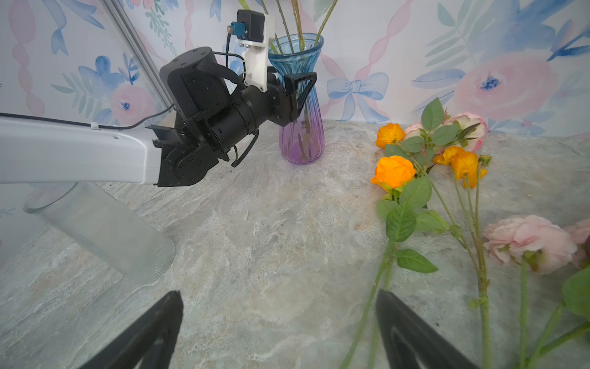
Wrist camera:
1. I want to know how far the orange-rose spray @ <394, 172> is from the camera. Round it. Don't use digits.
thirty-six centimetres
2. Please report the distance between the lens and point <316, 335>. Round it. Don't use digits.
twenty-eight centimetres
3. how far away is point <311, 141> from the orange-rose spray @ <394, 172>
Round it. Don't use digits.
sixteen centimetres
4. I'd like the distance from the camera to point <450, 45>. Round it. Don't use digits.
thirty-nine centimetres
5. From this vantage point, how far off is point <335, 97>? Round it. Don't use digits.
fifty-five centimetres
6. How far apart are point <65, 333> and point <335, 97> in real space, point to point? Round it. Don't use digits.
seventy-one centimetres
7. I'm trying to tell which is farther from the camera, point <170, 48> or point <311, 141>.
point <170, 48>
